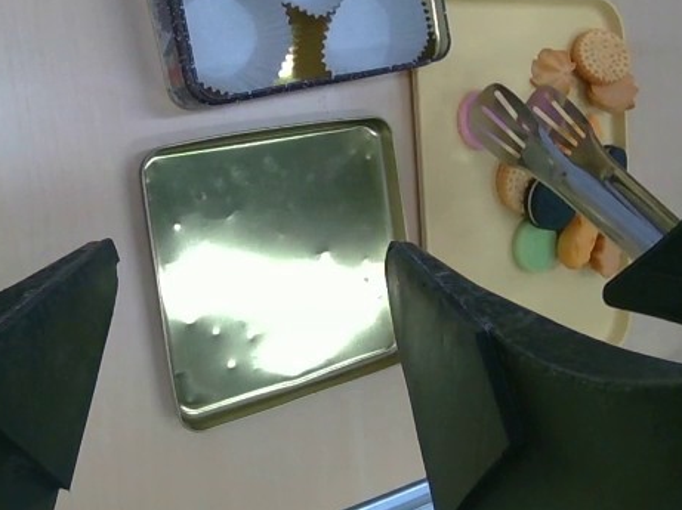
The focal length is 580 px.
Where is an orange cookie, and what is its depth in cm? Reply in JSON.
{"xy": [599, 53], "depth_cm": 47.0}
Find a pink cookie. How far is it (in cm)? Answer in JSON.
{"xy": [468, 136], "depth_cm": 43.4}
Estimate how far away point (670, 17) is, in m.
0.528
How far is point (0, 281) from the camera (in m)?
0.311
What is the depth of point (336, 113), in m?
0.390
